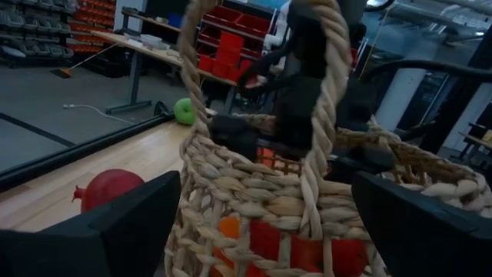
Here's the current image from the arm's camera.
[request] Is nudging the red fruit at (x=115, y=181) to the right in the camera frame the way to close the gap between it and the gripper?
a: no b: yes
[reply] b
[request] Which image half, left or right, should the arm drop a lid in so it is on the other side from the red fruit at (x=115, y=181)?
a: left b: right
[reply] b
